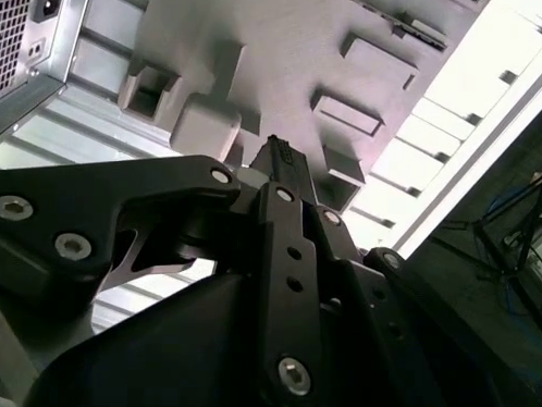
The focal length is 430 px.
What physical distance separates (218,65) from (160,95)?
0.164ft

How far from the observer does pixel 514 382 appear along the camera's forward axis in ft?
0.307

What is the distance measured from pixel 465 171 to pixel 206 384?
37.3 centimetres

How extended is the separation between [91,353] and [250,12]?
0.960 feet

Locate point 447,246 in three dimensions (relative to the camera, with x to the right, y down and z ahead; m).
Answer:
(0.483, 0.117, 1.206)

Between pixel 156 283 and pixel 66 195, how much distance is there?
1.299ft

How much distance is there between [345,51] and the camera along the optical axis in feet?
1.028

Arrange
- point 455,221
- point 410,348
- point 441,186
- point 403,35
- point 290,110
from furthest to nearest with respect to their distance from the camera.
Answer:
point 455,221 > point 441,186 > point 290,110 > point 403,35 > point 410,348

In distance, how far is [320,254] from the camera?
113 mm

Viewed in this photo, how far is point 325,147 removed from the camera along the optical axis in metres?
0.363

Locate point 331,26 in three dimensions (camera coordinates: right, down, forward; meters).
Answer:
(0.044, -0.129, 0.312)

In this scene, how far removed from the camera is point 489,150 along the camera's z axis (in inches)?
14.70

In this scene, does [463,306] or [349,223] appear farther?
[463,306]

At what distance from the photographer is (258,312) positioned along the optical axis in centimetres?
7.5

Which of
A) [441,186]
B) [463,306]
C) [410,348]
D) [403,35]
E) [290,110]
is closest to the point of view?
[410,348]

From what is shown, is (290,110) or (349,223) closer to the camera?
(290,110)

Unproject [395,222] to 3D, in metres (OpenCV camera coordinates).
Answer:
(0.119, 0.018, 0.418)

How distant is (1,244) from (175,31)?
281 millimetres

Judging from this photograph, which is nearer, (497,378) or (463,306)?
(497,378)

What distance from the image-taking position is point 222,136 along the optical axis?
20.9 centimetres

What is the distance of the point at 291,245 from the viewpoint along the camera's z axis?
97 mm

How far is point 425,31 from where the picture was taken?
0.958 feet

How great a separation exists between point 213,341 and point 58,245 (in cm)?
3.1
